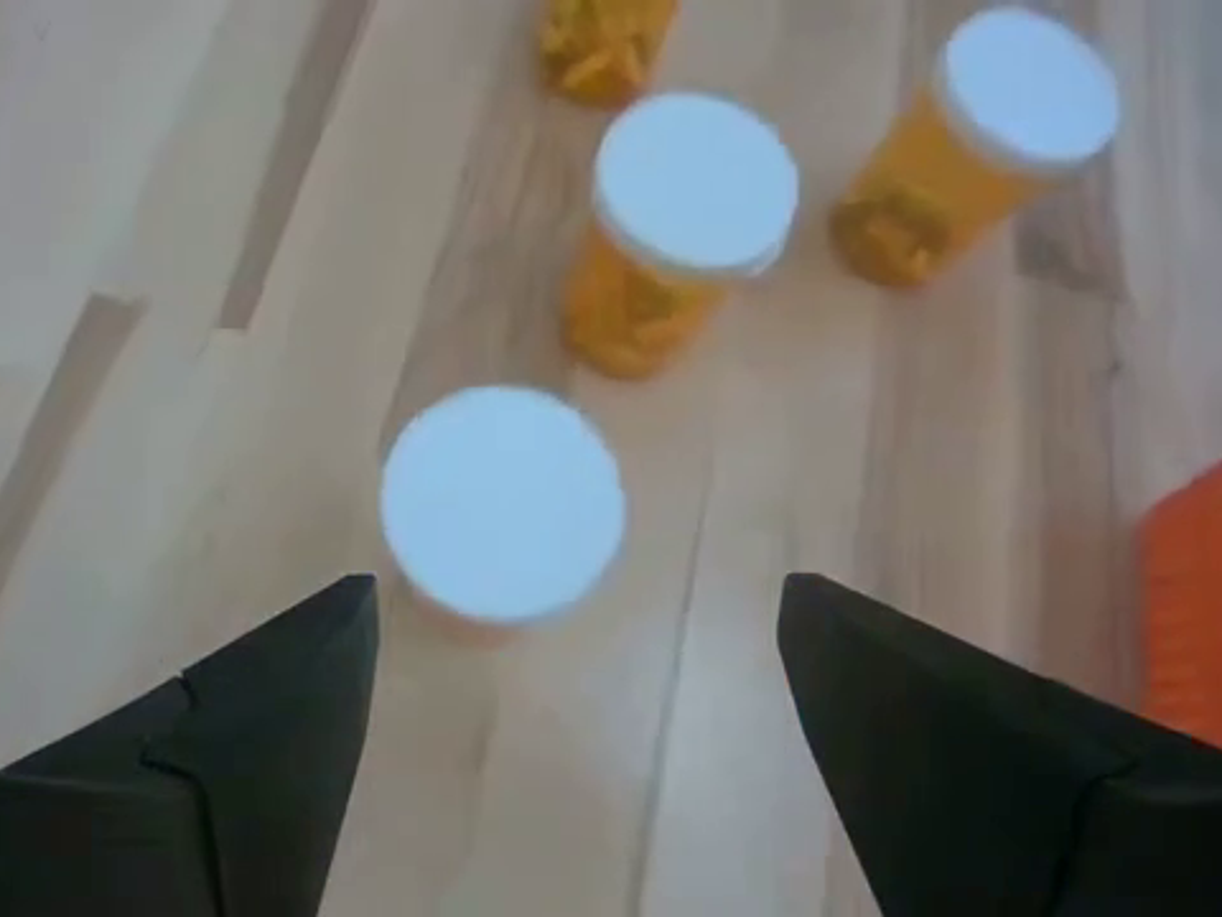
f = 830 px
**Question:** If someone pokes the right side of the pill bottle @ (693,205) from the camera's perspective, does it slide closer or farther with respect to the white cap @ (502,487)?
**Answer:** closer

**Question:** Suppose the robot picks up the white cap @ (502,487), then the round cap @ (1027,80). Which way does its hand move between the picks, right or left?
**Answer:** right

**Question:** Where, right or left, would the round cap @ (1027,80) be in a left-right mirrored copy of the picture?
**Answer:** left

